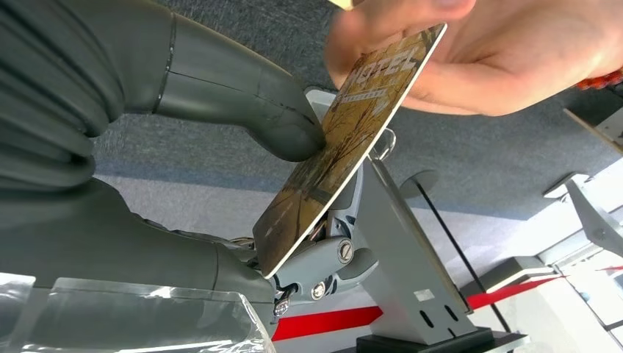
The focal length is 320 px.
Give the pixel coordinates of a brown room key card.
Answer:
(345,147)

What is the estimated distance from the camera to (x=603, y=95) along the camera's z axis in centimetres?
208.7

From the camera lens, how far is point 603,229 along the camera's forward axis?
275.0cm
